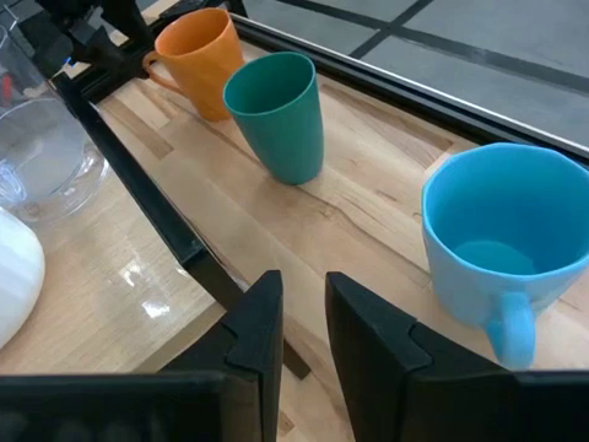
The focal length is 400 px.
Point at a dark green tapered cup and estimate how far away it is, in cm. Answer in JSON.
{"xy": [270, 92], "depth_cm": 36.5}
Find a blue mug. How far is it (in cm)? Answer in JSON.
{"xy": [515, 208], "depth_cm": 25.3}
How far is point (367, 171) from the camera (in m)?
0.37
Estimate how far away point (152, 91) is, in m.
0.56
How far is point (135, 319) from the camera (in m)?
0.17
